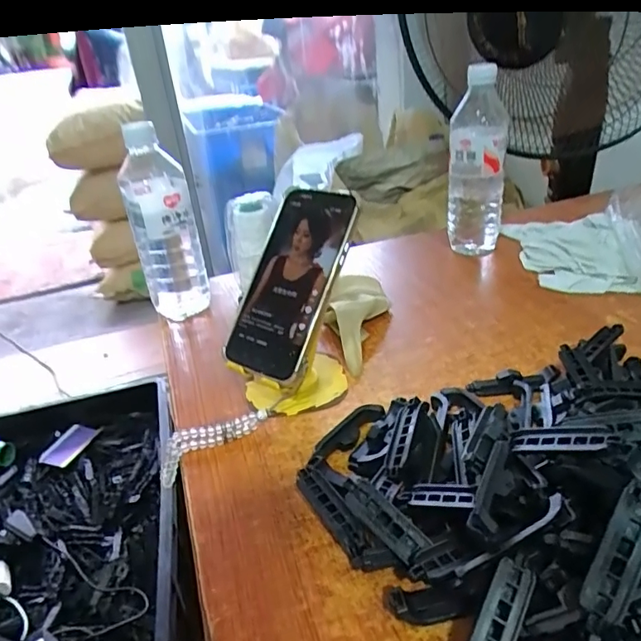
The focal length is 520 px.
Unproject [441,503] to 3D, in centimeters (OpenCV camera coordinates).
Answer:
(7.3, 11.0, 31.3)

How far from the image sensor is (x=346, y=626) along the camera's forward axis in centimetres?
28.3

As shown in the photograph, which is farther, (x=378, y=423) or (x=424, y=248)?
(x=424, y=248)

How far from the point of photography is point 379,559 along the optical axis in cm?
30.3

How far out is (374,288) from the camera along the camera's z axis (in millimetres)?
585

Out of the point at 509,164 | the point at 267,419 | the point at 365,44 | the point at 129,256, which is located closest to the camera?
the point at 267,419

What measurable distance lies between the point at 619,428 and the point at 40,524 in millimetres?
827

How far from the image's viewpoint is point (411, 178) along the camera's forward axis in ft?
3.548

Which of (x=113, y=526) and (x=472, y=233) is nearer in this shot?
(x=472, y=233)

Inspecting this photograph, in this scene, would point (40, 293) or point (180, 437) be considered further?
point (40, 293)

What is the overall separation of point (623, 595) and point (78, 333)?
2094 millimetres

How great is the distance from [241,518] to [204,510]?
0.028 m

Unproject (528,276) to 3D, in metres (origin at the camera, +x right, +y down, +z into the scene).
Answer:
(0.252, -0.054, 0.628)

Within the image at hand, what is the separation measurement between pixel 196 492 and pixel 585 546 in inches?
9.85

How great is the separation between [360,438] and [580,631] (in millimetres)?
191

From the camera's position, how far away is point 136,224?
56.4 centimetres

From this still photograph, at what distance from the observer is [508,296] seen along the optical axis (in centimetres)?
59.1

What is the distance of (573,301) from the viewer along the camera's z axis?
1.867ft

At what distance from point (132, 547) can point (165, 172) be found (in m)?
0.520

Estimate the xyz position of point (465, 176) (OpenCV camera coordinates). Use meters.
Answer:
(0.188, -0.187, 0.676)

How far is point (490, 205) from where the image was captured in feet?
2.194

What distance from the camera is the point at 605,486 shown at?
0.945 feet

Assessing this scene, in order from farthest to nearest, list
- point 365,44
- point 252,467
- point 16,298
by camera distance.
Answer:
point 16,298 → point 365,44 → point 252,467
